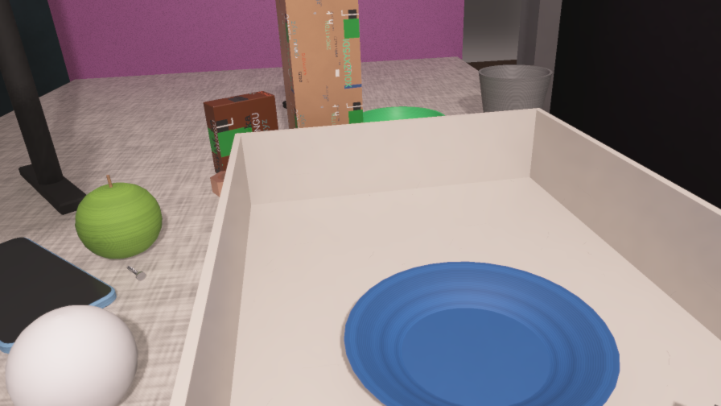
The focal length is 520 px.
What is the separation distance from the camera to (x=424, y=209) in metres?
0.490

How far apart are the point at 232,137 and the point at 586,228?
36.9 centimetres

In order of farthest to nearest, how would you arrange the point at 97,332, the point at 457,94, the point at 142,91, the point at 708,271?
the point at 142,91
the point at 457,94
the point at 708,271
the point at 97,332

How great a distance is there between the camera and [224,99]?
1.898 feet

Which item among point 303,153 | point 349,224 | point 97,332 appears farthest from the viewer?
point 303,153

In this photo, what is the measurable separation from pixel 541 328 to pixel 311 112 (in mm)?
303

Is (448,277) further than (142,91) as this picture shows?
No

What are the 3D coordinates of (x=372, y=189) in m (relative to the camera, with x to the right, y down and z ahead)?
(0.012, -0.013, 0.529)

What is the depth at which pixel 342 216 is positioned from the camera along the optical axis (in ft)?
1.592

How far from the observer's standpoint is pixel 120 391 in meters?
0.270

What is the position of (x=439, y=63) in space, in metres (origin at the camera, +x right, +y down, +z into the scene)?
(0.175, -0.308, 1.155)

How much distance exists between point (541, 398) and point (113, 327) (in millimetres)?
225

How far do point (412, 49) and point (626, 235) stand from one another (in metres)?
0.897

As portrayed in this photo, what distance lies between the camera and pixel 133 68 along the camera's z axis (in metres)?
1.170

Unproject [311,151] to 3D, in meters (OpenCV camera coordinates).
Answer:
(-0.047, -0.049, 0.503)

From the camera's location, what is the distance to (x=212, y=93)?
986 millimetres

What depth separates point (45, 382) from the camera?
0.811 feet

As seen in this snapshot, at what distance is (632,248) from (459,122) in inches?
7.78

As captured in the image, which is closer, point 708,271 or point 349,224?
point 708,271

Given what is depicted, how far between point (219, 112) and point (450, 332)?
0.357 metres

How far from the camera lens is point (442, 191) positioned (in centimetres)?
52.6

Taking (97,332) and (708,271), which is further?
(708,271)

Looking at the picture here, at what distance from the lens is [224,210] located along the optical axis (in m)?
0.339
